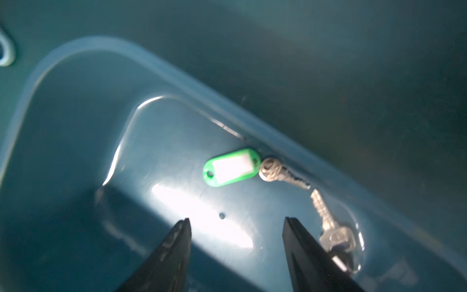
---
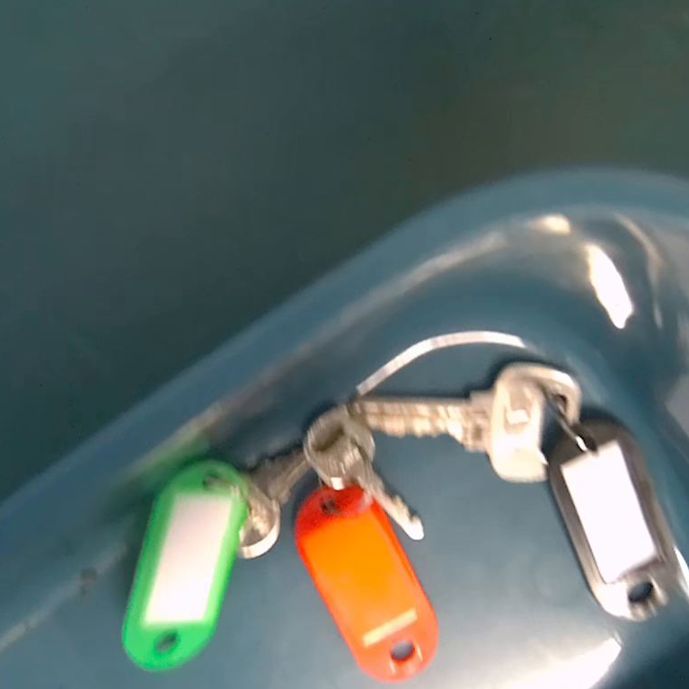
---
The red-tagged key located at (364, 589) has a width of 2 centimeters.
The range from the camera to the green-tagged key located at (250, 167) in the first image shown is 13 centimeters.
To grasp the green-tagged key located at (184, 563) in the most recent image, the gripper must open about 2 centimeters.
